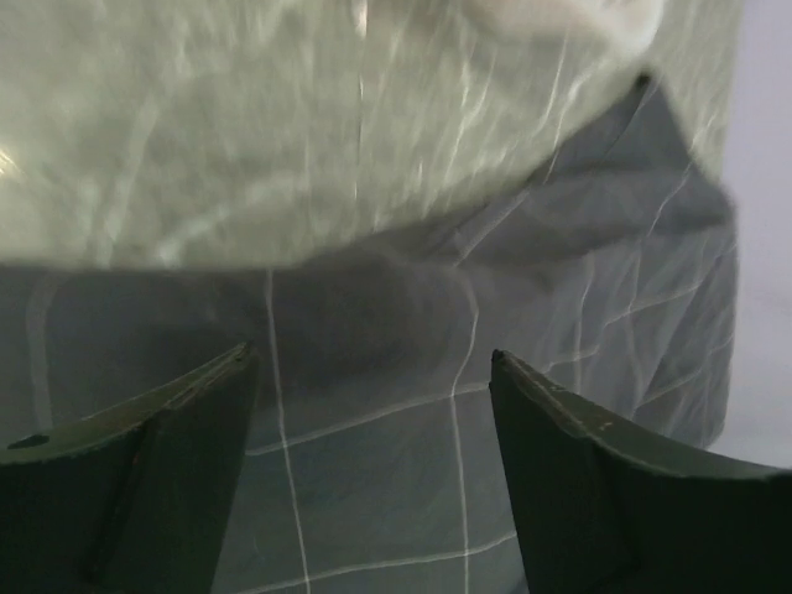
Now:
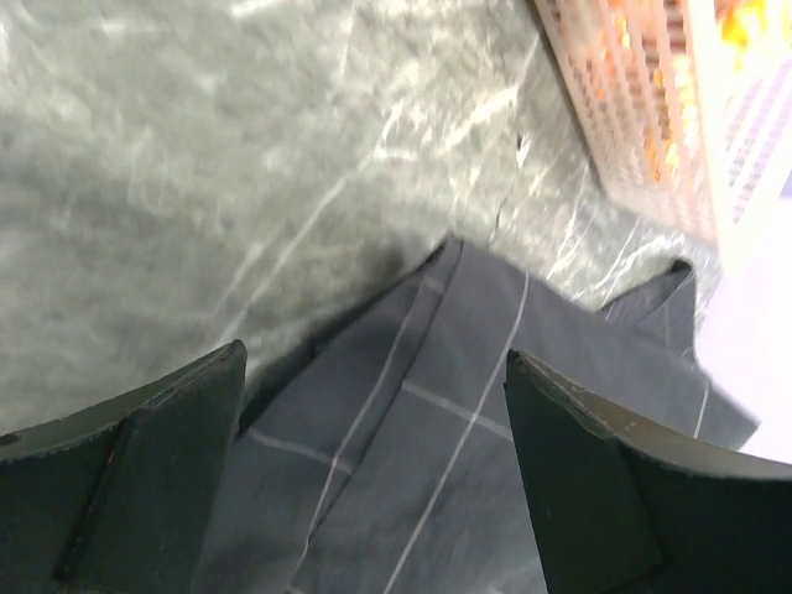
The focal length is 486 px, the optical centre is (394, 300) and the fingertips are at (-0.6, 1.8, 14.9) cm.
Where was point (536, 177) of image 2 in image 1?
[392, 40]
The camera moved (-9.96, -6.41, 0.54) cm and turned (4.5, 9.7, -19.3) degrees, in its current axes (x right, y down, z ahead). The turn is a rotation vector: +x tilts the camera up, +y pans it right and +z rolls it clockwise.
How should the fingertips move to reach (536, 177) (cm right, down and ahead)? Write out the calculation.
Same point in image 1: (392, 40)
Lens distortion: small
With the camera's turn undone = (392, 40) rotated by (-4.5, -9.7, 19.3) degrees = (389, 86)
Shift in x = 389 − 536 = -147 px
Pixels from centre = 389 − 394 = -5 px
Depth = (focal length × move right − pixels from centre × move ahead) ÷ shift = (486 × (-9.96) − (-5) × 0.54) ÷ (-147) = (-4840.56 − (-2.7)) ÷ (-147) = -4837.86 ÷ (-147) = 32.9 cm
Right of the camera = (x − centre x) × depth ÷ focal length = (536 − 394) × 32.9 ÷ 486 = 9.6 cm
Down from the camera = (y − centre y) × depth ÷ focal length = (177 − 300) × 32.9 ÷ 486 = -8.3 cm
Offset = (right, down, depth) − fingertips = (9.6, -8.3, 32.9) − (-0.6, 1.8, 14.9) = (10.2, -10.1, 18.0) cm
Is that point where the fingertips would close? no
